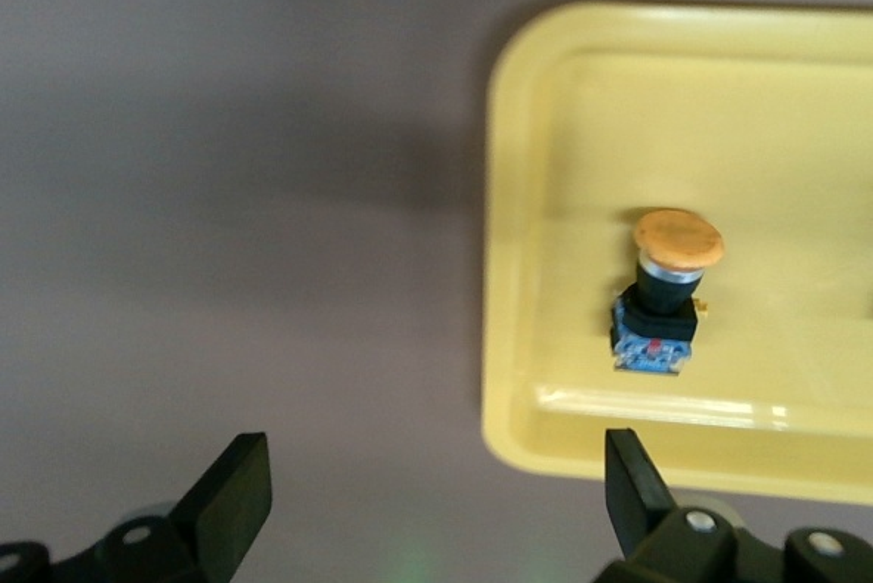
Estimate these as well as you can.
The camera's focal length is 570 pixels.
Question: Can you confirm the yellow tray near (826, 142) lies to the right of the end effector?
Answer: yes

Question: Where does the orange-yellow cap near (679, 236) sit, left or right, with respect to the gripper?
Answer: right

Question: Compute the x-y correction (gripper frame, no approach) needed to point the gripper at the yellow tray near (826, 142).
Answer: right: 16.1 centimeters, up: 8.8 centimeters

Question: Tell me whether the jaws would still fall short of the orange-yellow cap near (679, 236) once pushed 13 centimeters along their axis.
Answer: no

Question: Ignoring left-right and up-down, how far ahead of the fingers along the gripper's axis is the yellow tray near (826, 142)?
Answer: 8.5 centimeters

